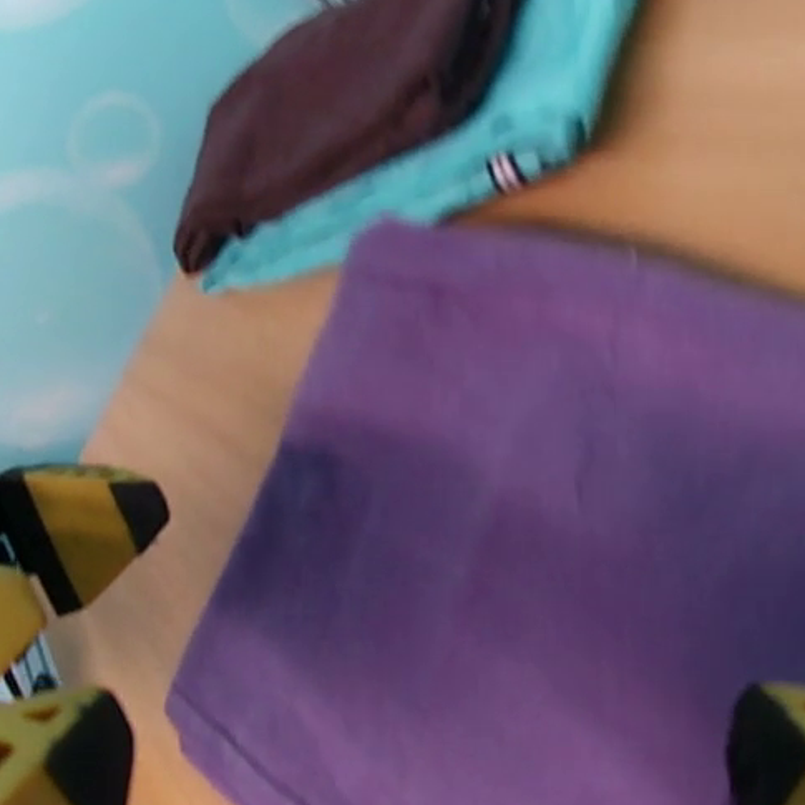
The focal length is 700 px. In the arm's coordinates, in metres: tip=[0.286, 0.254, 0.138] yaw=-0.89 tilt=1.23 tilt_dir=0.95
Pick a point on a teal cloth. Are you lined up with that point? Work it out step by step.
Teal cloth: pixel (536, 113)
Where the gripper would land if lowered vertically: (690, 771)
Gap right in the image ≈ 0.005 m, ignoring height (the point only appears left of the landing spot because of the viewpoint)
Gap up in the image ≈ 0.261 m
Image right, in the arm's axes = (cos(yaw), sin(yaw)) = (cos(-0.89), sin(-0.89)) = (0.629, -0.777)
Image up, in the arm's axes = (-sin(yaw), cos(yaw)) = (0.777, 0.629)
Move = gap right × image right + gap up × image up = 0.005 × (0.629, -0.777) + 0.261 × (0.777, 0.629) = (0.206, 0.160) m
New position = tip + move = (0.286, 0.254) + (0.206, 0.160) = (0.492, 0.414) m
Distance to move = √(0.206² + 0.160²) = 0.261 m
Lined up (within 0.02 m)? 0.261 ≥ 0.02, so no
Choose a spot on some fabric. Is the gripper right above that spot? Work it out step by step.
Fabric: pixel (380, 72)
Where the gripper would land if lowered vertically: (690, 771)
Gap right in the image ≈ -0.073 m
Gap up in the image ≈ 0.363 m
Image right, in the arm's axes = (cos(yaw), sin(yaw)) = (cos(-0.89), sin(-0.89)) = (0.629, -0.777)
Image up, in the arm's axes = (-sin(yaw), cos(yaw)) = (0.777, 0.629)
Move = gap right × image right + gap up × image up = -0.073 × (0.629, -0.777) + 0.363 × (0.777, 0.629) = (0.236, 0.285) m
New position = tip + move = (0.286, 0.254) + (0.236, 0.285) = (0.522, 0.539) m
Distance to move = √(0.236² + 0.285²) = 0.370 m
Lined up (within 0.02 m)? 0.370 ≥ 0.02, so no
